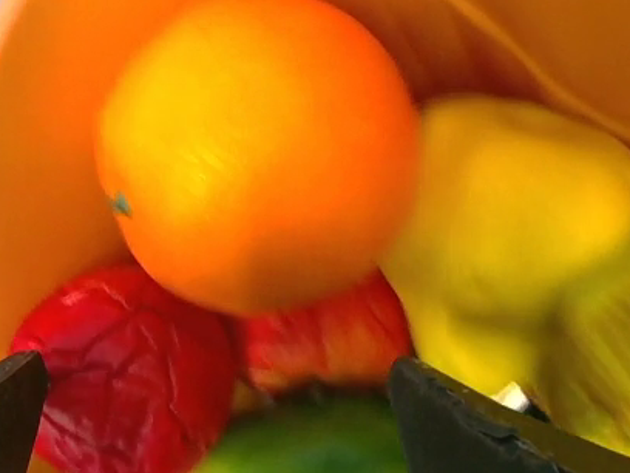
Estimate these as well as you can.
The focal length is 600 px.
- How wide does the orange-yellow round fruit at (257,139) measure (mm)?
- 71 millimetres
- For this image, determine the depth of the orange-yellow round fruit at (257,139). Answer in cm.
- 11.9 centimetres
